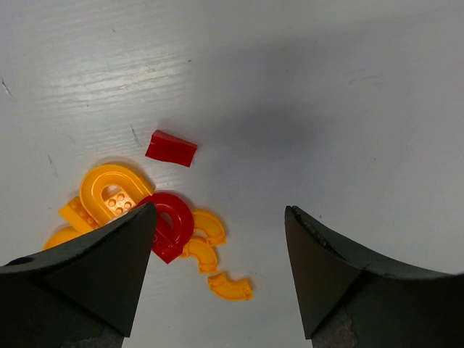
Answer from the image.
The gripper tips — how far from the small red lego at pixel (167, 148) (inches)? Roughly is fine. Answer in a sentence.
That's about 3 inches.
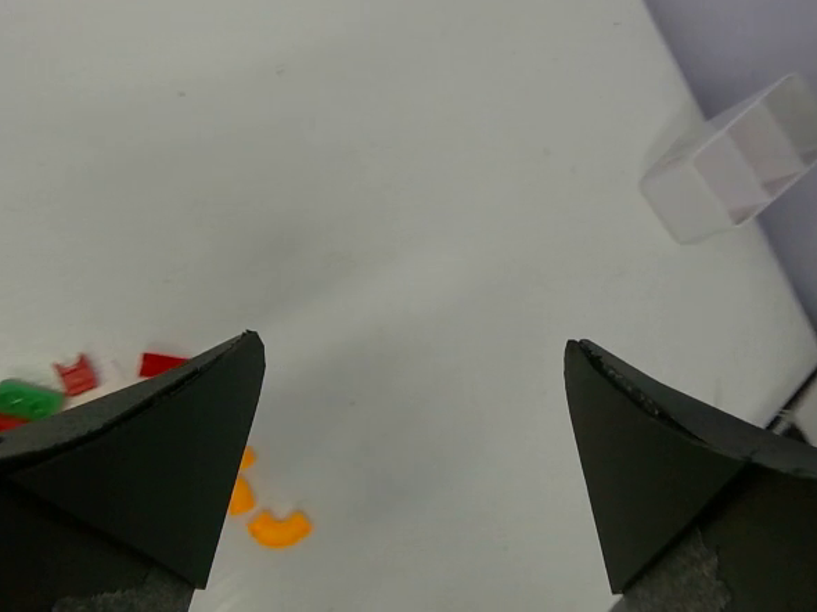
The gripper tips — how far from the green lego brick at pixel (18, 398) (inches)? Roughly is fine. Answer in a sentence.
That's about 11 inches.
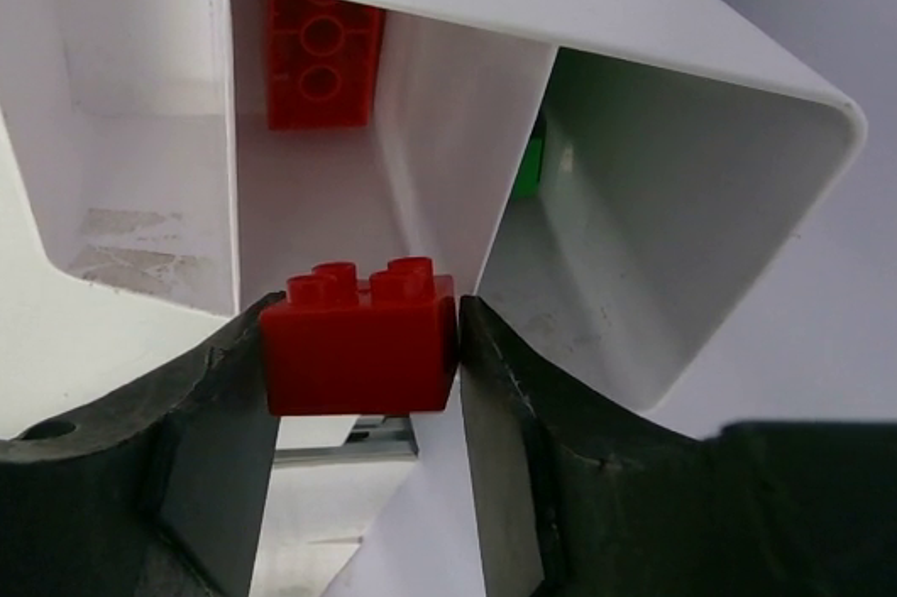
The gripper tips — how far from the red lego at pixel (324, 41) (inches)? Roughly is fine. Answer in a sentence.
That's about 3 inches.
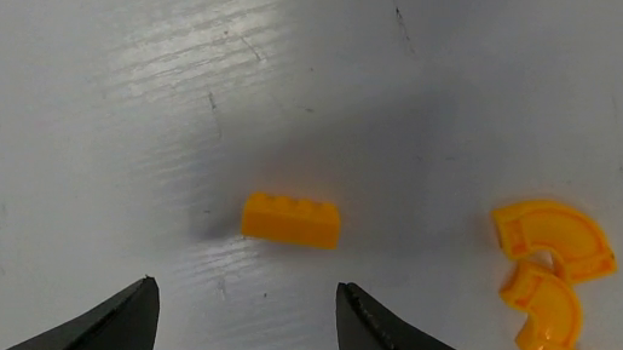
The gripper tips — how far from the small orange-yellow lego brick at pixel (305, 223) (inches)? Roughly is fine. Answer in a sentence.
That's about 1 inch.
